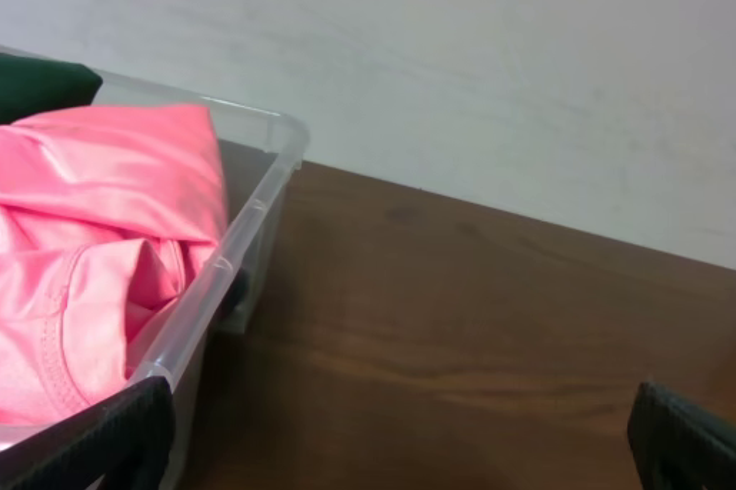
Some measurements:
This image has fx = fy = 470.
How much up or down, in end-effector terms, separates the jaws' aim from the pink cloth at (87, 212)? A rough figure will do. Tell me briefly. Around 1 centimeter up, I think.
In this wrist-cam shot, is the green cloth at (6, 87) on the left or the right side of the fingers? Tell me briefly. The green cloth at (6, 87)? left.
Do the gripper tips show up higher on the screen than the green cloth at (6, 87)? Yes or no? No.
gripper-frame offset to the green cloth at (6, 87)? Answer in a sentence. Move the gripper 18.9 centimeters left, 5.0 centimeters up and 15.8 centimeters forward.
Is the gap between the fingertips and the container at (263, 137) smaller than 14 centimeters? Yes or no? No.
